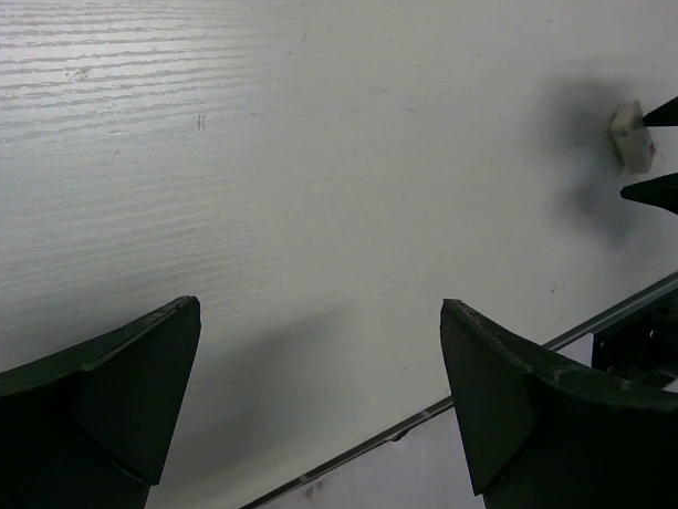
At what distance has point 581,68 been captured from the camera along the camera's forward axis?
0.337 meters

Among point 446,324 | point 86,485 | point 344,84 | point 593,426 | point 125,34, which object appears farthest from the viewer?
point 344,84

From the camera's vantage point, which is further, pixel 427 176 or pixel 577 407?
pixel 427 176

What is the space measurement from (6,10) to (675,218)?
1.827 feet

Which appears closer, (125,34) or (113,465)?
(113,465)

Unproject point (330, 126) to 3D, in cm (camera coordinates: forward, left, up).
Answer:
(23.2, 0.5, 6.8)

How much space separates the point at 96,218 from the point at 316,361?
134 mm

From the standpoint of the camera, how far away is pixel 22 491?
6.8 centimetres

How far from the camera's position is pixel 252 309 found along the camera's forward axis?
22.2cm

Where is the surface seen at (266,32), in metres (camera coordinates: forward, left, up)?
(0.208, 0.035, 0.107)

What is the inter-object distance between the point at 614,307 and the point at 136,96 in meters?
0.432

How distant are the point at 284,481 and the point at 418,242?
162 mm

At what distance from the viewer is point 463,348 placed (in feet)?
0.396

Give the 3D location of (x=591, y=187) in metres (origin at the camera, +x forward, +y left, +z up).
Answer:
(0.365, -0.212, 0.056)

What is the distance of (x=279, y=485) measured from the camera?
24.5cm

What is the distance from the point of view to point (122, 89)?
0.590ft

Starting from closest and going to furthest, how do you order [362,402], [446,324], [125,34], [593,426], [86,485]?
1. [593,426]
2. [86,485]
3. [446,324]
4. [125,34]
5. [362,402]

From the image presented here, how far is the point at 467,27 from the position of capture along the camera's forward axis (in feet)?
0.894

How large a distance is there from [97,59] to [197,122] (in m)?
0.045

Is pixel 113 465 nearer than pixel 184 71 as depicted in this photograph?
Yes

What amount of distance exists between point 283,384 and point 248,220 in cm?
9.2

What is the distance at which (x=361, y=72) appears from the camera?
0.779 ft

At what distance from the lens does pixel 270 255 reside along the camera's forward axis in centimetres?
22.4
